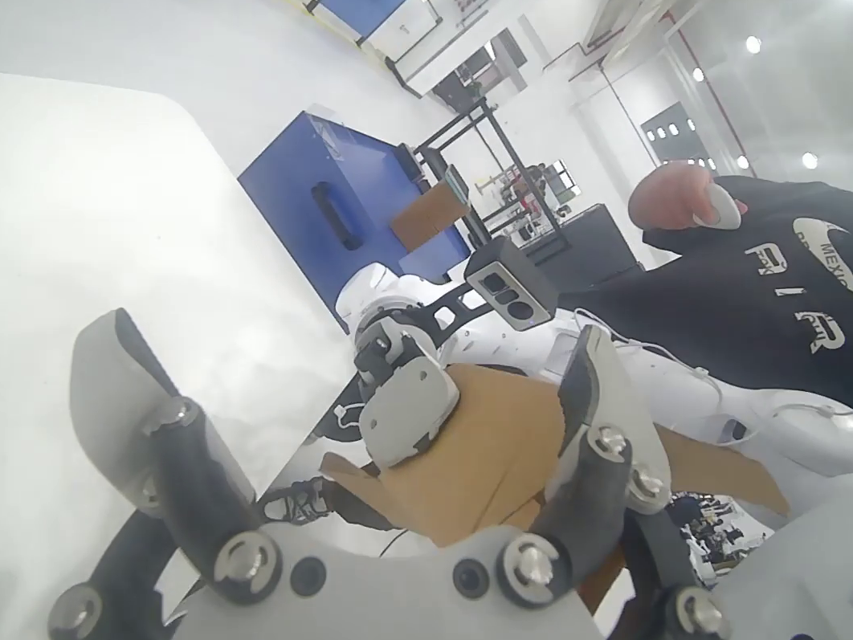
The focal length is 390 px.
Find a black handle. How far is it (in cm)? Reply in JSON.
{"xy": [322, 192], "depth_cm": 71.2}
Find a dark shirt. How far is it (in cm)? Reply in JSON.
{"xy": [782, 301], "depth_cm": 54.5}
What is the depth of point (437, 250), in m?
1.004
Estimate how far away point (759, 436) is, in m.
0.364
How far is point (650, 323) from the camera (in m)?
0.650
